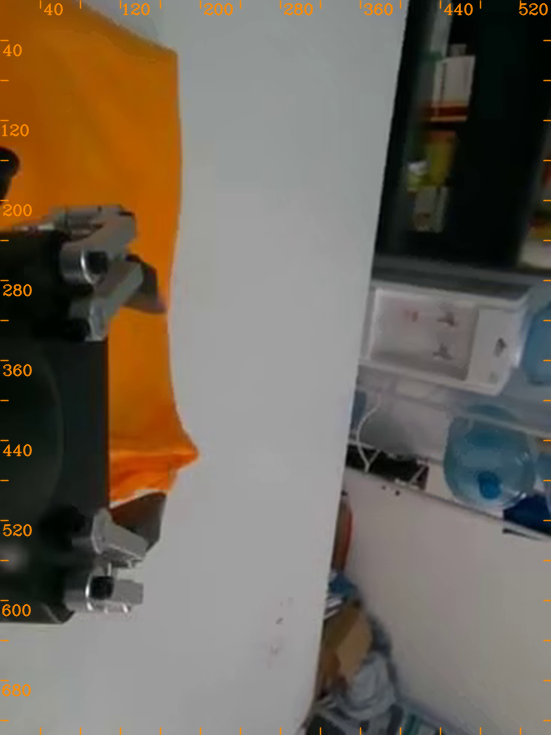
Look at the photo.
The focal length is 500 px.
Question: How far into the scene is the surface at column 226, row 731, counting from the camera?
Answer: 23.8 inches.

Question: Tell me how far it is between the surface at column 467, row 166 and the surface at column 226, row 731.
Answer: 67.0 inches.

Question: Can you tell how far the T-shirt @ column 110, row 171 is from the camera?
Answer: 11.0 inches.

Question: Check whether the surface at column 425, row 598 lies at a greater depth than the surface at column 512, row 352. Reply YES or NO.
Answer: YES.

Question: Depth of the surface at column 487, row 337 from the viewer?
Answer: 56.2 inches.

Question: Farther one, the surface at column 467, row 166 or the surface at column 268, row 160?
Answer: The surface at column 467, row 166.

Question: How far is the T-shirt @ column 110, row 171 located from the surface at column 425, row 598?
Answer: 92.4 inches.

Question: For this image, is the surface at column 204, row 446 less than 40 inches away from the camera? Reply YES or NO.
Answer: YES.

